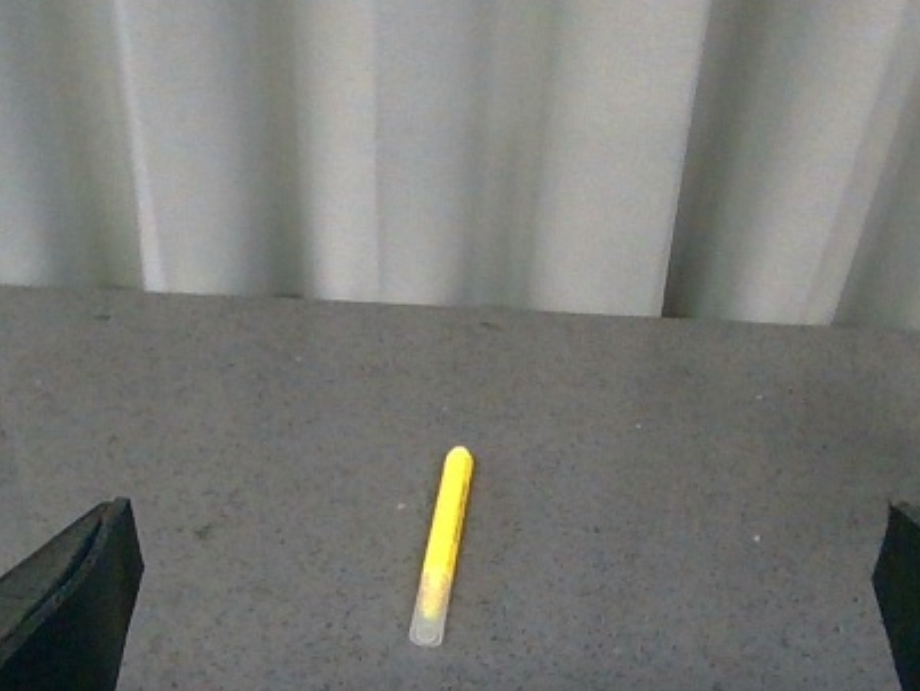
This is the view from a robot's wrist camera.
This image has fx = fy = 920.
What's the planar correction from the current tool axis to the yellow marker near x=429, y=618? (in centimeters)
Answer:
Go 0.2 cm to the left and 25.2 cm down.
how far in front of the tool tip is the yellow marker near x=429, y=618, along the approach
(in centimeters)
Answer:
It's 22.7 cm.
